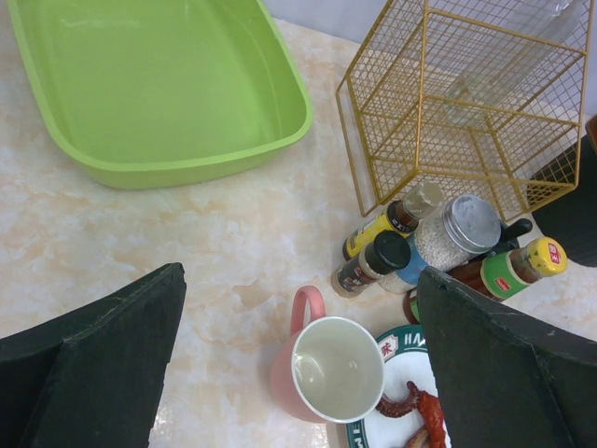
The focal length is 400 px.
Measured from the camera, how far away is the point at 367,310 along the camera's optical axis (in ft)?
1.541

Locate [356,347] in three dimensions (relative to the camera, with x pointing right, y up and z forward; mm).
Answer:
(51, -108, 353)

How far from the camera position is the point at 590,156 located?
56.7 cm

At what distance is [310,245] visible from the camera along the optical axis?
1.579 feet

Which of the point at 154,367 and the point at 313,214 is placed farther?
the point at 313,214

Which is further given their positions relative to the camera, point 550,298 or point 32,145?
point 550,298

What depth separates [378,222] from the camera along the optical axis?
0.416 metres

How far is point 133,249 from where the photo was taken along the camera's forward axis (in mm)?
407

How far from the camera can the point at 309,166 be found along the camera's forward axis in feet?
1.748

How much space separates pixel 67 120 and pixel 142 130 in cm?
7.7

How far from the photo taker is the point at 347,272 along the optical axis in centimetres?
43.9

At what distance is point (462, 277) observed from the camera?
0.407 m

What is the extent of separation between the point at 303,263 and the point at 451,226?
0.558 ft

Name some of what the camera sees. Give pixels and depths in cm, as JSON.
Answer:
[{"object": "mug", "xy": [333, 369], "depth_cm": 38.3}]

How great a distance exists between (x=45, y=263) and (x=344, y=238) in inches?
12.68

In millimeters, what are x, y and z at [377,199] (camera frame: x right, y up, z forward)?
(101, 32, 518)

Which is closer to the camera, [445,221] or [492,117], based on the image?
[445,221]

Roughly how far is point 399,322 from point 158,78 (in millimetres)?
423
